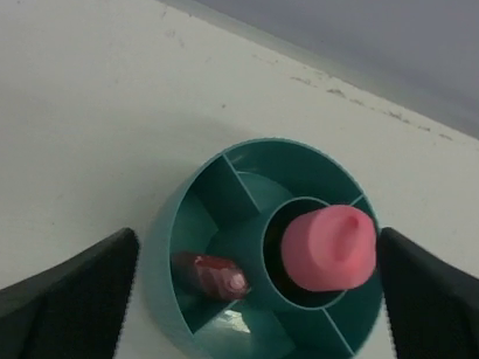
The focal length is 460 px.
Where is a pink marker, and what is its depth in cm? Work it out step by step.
Position in the image: (328, 246)
Opposite edges: (328, 207), (328, 290)
Apparent span = 290 − 207 = 83 px
Real span ≈ 4.2 cm
Distance = focal length × real span / apparent span = 460 × 4.2 / 83 = 23.3 cm
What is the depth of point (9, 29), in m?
0.32
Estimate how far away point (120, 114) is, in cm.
34.4
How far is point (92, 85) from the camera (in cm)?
34.0
